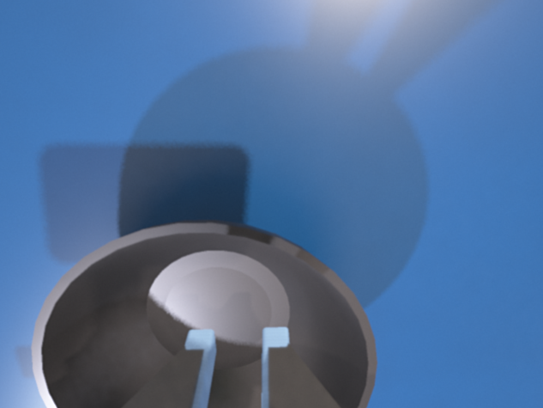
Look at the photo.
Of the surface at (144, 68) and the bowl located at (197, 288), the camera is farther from the bowl located at (197, 288).
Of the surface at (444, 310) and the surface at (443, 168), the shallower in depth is the surface at (443, 168).
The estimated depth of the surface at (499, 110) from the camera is fourteen centimetres.
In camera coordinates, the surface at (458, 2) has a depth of twelve centimetres.
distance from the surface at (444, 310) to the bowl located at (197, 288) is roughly eleven centimetres
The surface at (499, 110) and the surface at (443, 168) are three centimetres apart.
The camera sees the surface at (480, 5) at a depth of twelve centimetres.
